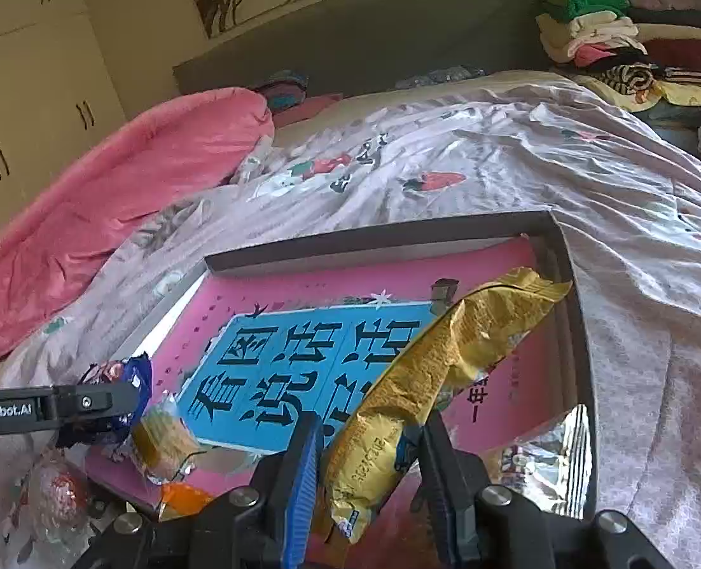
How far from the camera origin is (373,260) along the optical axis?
0.968 feet

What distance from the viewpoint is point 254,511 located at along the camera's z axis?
7.0 centimetres

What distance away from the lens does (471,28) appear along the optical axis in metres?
1.553

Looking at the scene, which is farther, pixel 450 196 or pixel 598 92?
pixel 598 92

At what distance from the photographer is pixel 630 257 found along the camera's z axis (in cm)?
20.6

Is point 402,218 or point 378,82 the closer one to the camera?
point 402,218

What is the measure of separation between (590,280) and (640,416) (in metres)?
0.103

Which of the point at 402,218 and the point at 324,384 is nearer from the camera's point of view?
the point at 324,384

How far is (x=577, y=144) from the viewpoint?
425 millimetres

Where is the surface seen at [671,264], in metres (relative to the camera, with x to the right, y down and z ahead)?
(0.199, -0.018, 0.184)

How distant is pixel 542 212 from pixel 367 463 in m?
0.200

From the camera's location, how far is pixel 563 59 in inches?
49.01

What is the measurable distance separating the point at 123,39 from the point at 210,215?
2.808 meters

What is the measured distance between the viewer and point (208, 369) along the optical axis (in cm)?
25.5

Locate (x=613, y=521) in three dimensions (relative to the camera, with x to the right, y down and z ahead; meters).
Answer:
(0.054, 0.048, 0.055)

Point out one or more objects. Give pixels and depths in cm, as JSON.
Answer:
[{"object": "flowered quilt", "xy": [694, 322], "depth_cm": 14.0}, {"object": "biscuit pack", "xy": [163, 440], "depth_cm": 17.1}, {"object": "box", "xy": [376, 242], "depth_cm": 29.2}, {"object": "blue Oreo packet", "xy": [135, 379], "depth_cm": 20.2}, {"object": "orange pack", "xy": [186, 497], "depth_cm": 10.9}, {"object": "silver pack", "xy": [555, 456], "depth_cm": 9.7}]

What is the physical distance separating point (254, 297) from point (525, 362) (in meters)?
0.217

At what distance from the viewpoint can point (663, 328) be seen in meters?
0.152
